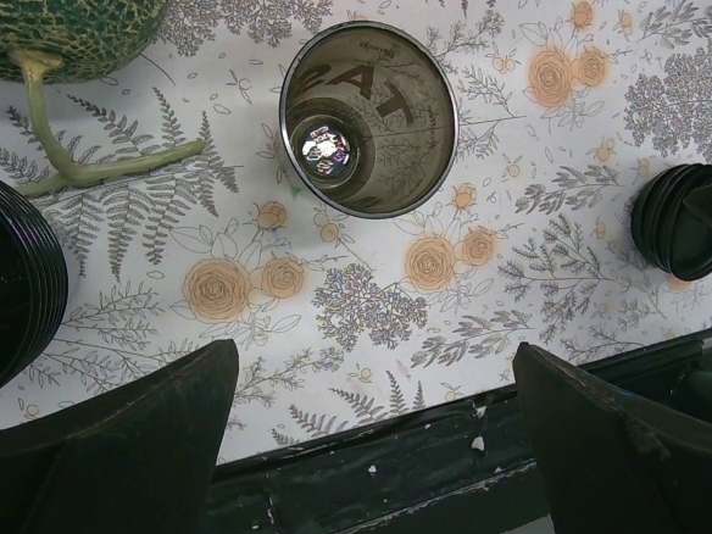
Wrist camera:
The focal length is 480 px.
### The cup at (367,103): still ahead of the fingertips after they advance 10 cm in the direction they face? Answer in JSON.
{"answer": true}

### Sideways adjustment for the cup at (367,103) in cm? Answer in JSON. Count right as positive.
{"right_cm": -0.8}

